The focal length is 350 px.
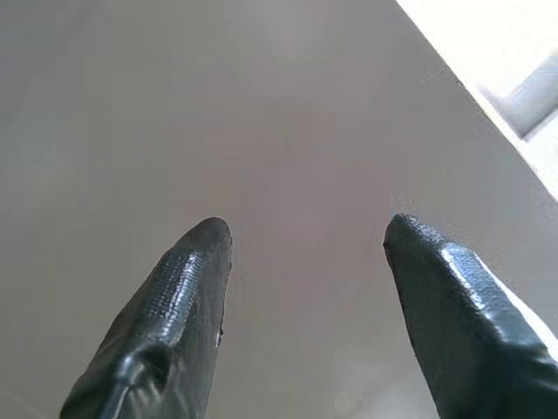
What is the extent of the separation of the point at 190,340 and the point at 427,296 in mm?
49

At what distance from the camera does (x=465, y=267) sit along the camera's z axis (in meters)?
0.068

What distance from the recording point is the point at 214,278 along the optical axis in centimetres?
7.9

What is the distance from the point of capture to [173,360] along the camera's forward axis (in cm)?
5.8

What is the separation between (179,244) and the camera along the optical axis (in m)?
0.080

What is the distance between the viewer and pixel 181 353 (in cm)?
6.0

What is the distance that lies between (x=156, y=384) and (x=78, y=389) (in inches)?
0.50

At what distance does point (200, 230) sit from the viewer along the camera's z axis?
0.089m

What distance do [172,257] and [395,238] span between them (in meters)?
0.057

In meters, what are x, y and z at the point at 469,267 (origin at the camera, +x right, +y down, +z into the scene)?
(0.037, 0.012, 0.068)

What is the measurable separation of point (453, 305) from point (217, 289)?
50mm

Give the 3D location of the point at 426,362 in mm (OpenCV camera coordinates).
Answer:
(31, 33, 74)

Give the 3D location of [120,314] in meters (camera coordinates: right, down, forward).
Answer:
(-0.030, 0.020, 0.065)

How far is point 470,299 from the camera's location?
0.204 ft

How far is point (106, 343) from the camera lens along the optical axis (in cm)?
6.0

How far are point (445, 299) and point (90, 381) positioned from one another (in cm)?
6.4

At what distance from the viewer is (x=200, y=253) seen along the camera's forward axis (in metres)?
0.076

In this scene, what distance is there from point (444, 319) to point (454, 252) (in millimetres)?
14
